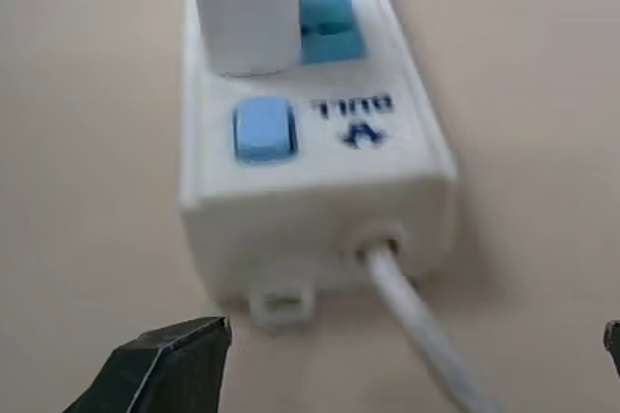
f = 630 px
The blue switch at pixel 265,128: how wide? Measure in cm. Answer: About 1.3 cm across.
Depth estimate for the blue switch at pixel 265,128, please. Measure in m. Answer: 0.131 m from the camera.
